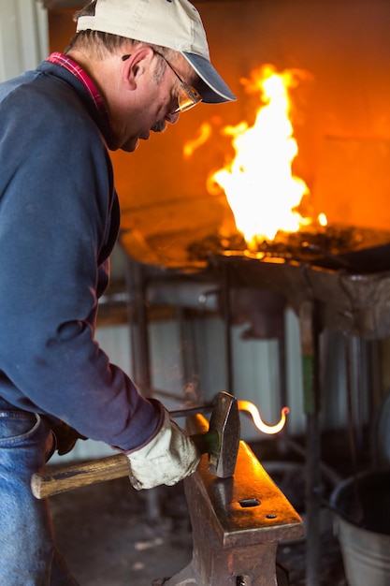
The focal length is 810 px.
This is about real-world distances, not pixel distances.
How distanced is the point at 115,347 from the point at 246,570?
239cm

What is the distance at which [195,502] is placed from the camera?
1807mm

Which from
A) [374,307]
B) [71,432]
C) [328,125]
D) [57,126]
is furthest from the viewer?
[328,125]

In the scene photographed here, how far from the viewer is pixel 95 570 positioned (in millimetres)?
3145

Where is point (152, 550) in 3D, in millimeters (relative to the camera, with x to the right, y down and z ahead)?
(-172, 1053, 3299)

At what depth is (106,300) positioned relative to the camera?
3.86 meters

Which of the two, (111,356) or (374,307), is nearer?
(374,307)

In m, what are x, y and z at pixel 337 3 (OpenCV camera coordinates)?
(0.67, -1.37, 3.83)

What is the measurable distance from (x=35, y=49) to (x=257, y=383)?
197 cm

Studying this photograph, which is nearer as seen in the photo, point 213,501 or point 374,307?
point 213,501

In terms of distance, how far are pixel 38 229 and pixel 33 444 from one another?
0.53 meters

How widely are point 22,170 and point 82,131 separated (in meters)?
0.14

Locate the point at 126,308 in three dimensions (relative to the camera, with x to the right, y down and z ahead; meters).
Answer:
(-0.33, 0.07, 3.86)

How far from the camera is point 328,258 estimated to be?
2.78m

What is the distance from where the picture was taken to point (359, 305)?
8.45 ft

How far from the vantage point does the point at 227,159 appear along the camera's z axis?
4133 millimetres

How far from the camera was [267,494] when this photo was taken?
1672 mm

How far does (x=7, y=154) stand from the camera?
1.45 meters

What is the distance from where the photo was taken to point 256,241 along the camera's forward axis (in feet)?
10.9

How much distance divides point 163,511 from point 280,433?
2.05 ft

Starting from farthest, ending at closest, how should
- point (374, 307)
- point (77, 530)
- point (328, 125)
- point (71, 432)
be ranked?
1. point (328, 125)
2. point (77, 530)
3. point (374, 307)
4. point (71, 432)

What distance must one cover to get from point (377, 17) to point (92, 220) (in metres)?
2.70
